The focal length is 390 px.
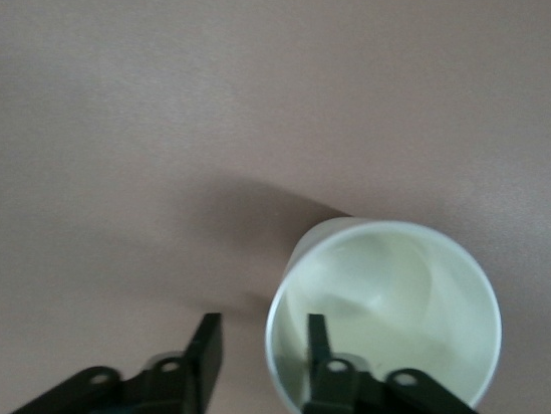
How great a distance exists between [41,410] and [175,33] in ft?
0.54

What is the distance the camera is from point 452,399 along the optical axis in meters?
0.10

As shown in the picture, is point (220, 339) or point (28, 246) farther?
point (28, 246)

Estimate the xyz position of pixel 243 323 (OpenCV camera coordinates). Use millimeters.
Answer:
(-17, 62, 210)

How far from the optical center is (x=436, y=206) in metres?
0.20

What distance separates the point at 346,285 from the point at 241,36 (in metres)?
0.14

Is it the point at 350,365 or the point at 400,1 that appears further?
the point at 400,1

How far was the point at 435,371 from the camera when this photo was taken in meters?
0.15

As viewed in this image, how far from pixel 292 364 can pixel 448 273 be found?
0.07 meters

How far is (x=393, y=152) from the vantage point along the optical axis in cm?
19.9

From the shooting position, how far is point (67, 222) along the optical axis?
0.668 ft

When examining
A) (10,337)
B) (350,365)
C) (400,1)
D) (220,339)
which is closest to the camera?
(350,365)

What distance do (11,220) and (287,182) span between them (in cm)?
14.4

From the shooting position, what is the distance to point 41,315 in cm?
21.0

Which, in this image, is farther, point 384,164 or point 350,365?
point 384,164

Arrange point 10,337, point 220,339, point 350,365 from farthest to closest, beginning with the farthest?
point 10,337 > point 220,339 > point 350,365

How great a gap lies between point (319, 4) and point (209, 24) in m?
0.06

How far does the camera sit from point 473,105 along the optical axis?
0.20 m

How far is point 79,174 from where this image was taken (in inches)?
7.90

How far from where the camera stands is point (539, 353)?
21.3cm

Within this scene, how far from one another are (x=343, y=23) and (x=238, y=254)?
5.09 inches

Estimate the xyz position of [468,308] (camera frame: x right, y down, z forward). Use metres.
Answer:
(0.069, 0.037, 0.137)

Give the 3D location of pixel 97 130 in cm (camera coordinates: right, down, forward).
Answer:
(-9.0, -3.9, 19.8)
